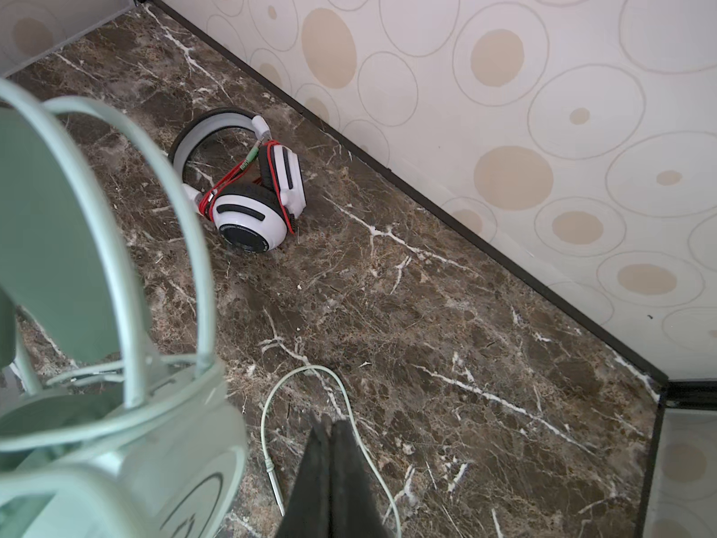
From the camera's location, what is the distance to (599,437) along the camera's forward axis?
46.7cm

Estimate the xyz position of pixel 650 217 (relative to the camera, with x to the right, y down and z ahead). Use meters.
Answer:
(0.349, -0.058, 0.399)

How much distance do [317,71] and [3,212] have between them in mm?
514

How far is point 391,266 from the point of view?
477 mm

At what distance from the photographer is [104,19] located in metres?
0.55

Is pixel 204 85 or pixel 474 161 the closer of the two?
pixel 474 161

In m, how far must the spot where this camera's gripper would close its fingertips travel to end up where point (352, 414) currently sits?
0.32

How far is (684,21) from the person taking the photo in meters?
0.28

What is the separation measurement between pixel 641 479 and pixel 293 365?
505 millimetres

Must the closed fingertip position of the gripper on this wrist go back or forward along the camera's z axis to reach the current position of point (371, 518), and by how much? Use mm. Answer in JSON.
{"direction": "back", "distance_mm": 34}

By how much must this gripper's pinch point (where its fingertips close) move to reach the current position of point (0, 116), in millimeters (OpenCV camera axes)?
(-125, -103, 6)

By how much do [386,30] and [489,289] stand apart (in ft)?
1.26

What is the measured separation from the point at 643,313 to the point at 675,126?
0.929ft

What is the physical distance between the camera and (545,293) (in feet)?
1.79

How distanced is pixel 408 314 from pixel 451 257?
0.12 m

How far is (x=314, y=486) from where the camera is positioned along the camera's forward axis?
67 millimetres

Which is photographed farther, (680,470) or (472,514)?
(680,470)

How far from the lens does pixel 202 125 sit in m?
0.45

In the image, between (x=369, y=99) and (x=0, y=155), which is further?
(x=369, y=99)

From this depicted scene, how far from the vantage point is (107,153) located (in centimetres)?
42.4

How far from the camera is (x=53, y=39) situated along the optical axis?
496 millimetres

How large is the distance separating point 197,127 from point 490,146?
1.423 ft

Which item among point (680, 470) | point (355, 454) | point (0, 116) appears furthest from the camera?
point (680, 470)

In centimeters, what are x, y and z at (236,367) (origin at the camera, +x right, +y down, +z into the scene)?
(-15.8, 11.9, 37.6)

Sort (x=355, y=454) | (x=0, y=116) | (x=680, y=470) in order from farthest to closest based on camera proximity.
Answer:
(x=680, y=470), (x=0, y=116), (x=355, y=454)

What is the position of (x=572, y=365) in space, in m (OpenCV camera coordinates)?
(0.323, 0.137, 0.495)

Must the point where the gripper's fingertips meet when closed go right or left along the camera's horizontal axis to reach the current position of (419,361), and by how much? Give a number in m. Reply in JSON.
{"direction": "right", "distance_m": 0.093}
